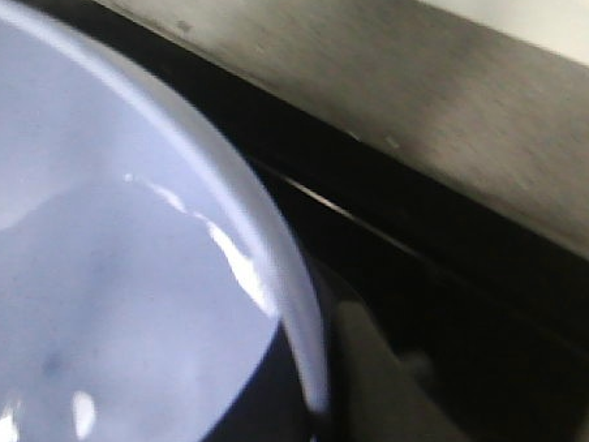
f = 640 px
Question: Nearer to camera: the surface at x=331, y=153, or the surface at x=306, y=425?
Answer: It looks like the surface at x=306, y=425 is nearer.

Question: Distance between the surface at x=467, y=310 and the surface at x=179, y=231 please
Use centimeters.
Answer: approx 23.0 cm

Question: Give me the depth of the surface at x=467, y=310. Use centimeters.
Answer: About 33.8 cm.

